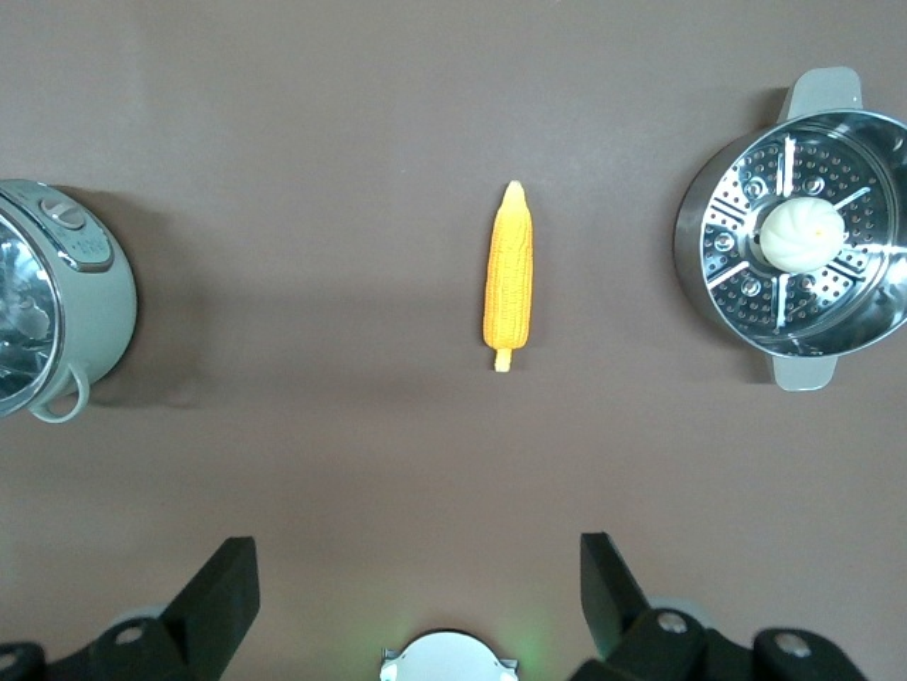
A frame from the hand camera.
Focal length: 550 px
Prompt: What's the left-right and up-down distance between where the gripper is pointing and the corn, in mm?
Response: right 69 and up 69

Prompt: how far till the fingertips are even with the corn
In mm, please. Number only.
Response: 426

